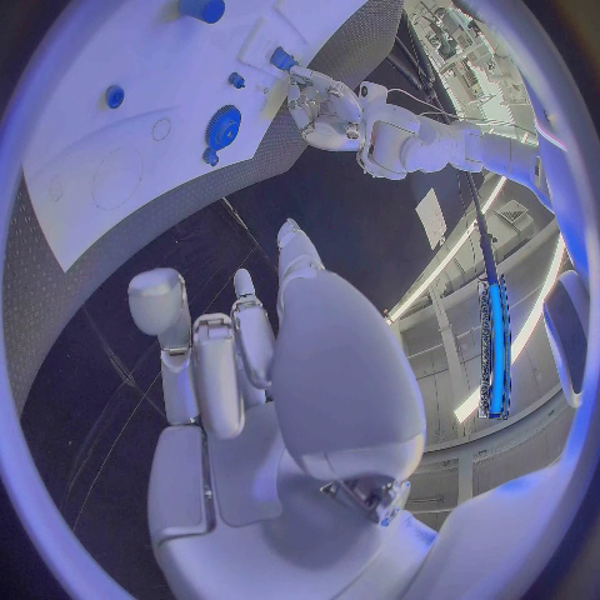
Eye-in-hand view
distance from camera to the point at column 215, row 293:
784 millimeters.
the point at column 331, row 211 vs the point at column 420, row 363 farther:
The point at column 420, row 363.
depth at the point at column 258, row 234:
1027 millimeters.
